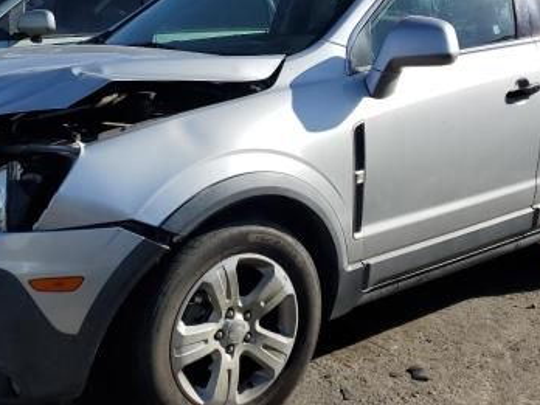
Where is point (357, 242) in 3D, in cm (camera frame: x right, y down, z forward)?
(33, 15, 312)

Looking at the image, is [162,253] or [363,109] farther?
[363,109]

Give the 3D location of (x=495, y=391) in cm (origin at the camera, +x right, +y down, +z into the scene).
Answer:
(88, 74, 330)

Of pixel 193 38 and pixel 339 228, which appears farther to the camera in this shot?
pixel 193 38

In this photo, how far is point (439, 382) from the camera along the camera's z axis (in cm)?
336

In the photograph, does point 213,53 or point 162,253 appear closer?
point 162,253

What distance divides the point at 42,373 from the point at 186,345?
0.46m

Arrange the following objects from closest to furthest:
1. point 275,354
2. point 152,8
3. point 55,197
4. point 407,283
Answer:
1. point 55,197
2. point 275,354
3. point 407,283
4. point 152,8

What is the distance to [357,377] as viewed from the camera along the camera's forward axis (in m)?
3.37

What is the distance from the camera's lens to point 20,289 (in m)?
2.36

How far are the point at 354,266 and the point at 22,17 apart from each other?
2.78 meters

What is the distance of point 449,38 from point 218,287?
3.95 feet

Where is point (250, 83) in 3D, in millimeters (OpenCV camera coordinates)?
(-69, -422, 2919)

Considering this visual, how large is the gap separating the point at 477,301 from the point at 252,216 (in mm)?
1856

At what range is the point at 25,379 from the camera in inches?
95.4

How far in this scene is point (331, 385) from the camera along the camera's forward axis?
3.29m

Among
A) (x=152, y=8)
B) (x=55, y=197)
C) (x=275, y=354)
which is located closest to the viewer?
(x=55, y=197)

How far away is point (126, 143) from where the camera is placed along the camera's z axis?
8.37 ft

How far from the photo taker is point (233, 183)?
2658mm

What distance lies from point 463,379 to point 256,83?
148 cm

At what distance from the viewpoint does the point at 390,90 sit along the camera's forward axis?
313cm

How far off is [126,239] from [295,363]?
86 cm

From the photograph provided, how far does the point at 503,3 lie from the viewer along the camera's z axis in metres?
3.78
